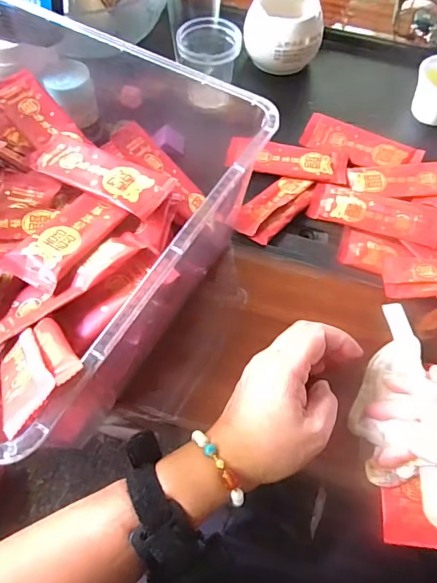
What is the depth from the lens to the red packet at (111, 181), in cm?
37.9
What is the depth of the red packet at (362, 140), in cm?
51.9
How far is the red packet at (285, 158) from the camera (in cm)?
50.8
